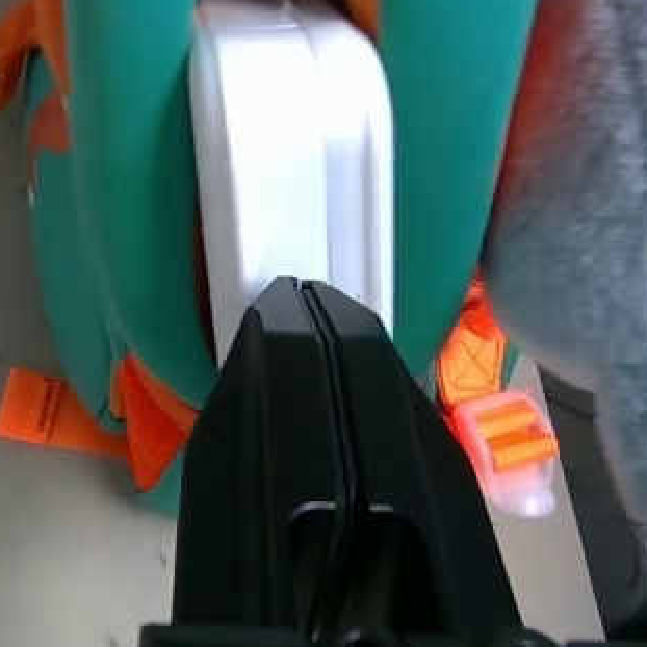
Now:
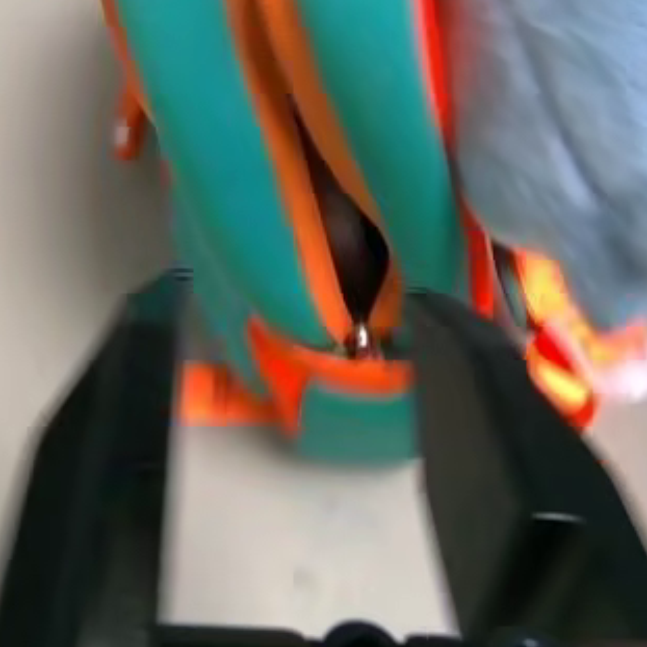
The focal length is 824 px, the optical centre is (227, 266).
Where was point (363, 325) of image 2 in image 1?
hidden
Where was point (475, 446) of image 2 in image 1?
on the gripper
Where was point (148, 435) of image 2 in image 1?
on the gripper
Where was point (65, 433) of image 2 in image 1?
on the gripper
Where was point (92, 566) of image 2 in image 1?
on the gripper
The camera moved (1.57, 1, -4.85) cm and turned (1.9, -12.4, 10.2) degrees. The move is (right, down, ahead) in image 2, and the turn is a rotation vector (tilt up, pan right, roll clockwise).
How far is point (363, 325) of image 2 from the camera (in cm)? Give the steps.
Match in image 1: hidden, so can't triangulate
Estimated depth ≈ 21.6 cm
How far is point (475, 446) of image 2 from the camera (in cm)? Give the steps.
Match in image 1: it moves with the camera, so can't triangulate
Estimated depth ≈ 9.6 cm
